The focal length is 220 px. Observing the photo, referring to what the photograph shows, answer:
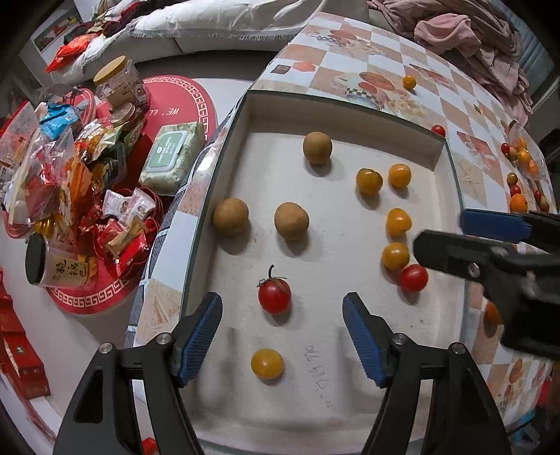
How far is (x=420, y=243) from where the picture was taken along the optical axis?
9.2 cm

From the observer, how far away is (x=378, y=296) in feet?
0.49

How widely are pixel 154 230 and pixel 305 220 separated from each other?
29.2 centimetres

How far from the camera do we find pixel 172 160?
0.33m

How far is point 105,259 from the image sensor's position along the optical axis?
0.30 m

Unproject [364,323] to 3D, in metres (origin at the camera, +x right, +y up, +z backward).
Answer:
(0.036, -0.037, -0.083)

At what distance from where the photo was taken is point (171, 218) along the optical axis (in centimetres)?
17.3

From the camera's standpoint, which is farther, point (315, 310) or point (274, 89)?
point (274, 89)

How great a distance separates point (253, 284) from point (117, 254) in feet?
1.05

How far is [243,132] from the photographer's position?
0.18 metres

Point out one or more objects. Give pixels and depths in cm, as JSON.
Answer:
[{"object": "tray", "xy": [452, 168], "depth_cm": 15.3}, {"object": "yellow tomato", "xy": [267, 364], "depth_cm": 12.0}, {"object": "stem", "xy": [270, 271], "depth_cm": 15.2}]

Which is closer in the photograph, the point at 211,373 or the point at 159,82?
the point at 211,373

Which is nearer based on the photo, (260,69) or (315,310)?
(315,310)

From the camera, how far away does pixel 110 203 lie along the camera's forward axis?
0.31 metres

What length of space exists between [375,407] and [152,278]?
0.22m

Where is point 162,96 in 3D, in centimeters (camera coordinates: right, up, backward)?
(-35.0, 41.8, -45.9)

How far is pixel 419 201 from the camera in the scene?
6.81 inches

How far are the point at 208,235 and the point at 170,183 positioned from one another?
0.25 m
